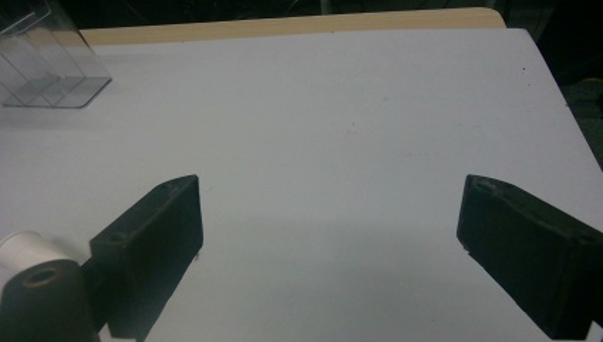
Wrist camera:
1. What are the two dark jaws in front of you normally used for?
Gripping and holding objects
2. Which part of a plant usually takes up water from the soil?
The roots usually take up water from the soil.
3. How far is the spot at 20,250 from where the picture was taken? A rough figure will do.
Close to 20 cm.
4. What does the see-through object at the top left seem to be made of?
It seems to be made of clear plastic.
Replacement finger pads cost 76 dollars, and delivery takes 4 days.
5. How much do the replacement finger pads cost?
The replacement finger pads cost 76 dollars.
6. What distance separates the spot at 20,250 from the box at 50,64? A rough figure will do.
Looks like 22 cm.
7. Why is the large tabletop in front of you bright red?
It isn't red; it's whitish.
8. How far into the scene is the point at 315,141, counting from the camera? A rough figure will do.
Approximately 25 cm.
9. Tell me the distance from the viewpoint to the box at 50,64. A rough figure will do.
Somewhere near 32 cm.
